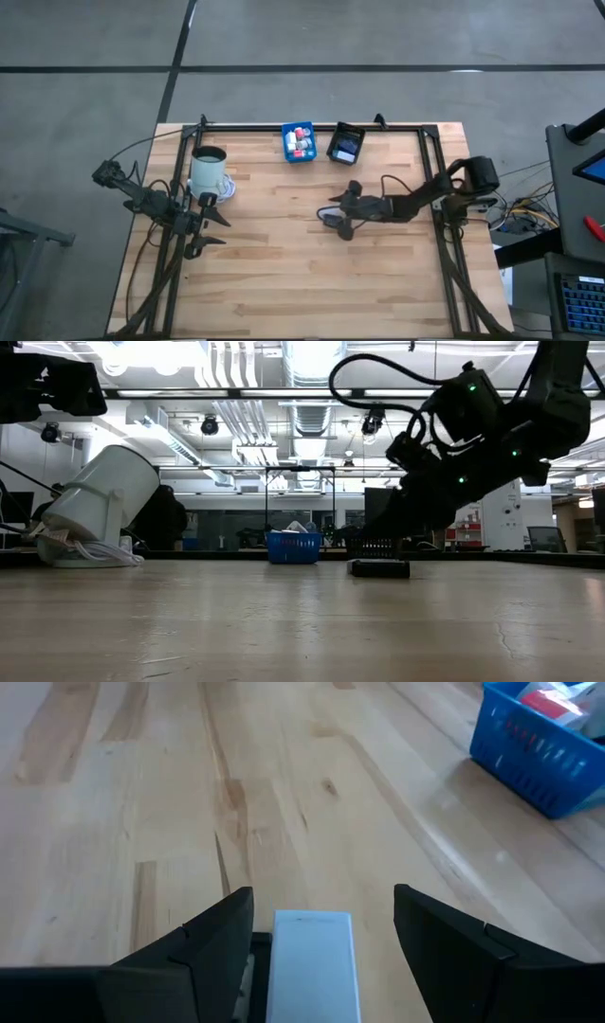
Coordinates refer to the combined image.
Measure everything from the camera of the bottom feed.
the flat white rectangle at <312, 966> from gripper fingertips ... 1.3 in
